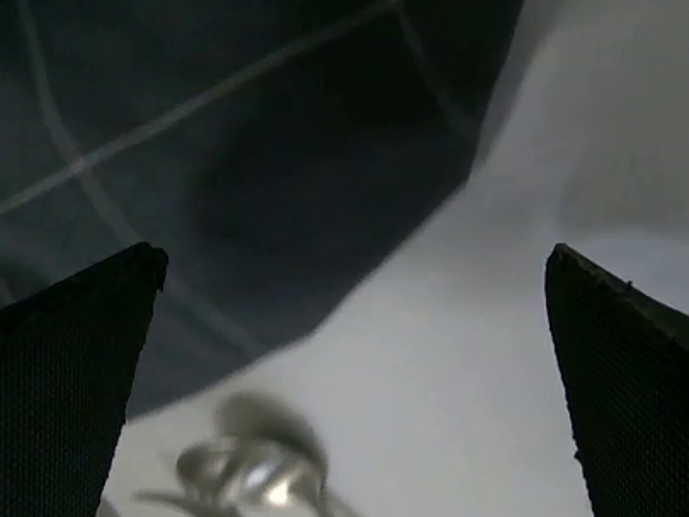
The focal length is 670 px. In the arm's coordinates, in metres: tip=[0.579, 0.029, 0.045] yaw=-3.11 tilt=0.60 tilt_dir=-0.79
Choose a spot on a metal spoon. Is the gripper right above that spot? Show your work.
Metal spoon: pixel (232, 470)
Where the gripper would land: (368, 232)
Error right in the picture ≈ -0.068 m
Error up in the picture ≈ -0.135 m
Picture right, in the arm's axes = (cos(yaw), sin(yaw)) = (cos(-3.11), sin(-3.11)) = (-1.000, -0.032)
Picture up, in the arm's axes = (-sin(yaw), cos(yaw)) = (0.032, -1.000)
Move = error right · picture right + error up · picture up = -0.068 · (-1.000, -0.032) + (-0.135) · (0.032, -1.000) = (0.064, 0.137) m
Target = tip + move = (0.579, 0.029) + (0.064, 0.137) = (0.643, 0.166) m
Distance to move = √(0.064² + 0.137²) = 0.151 m
Lined up (within 0.02 m)? 0.151 ≥ 0.02, so no
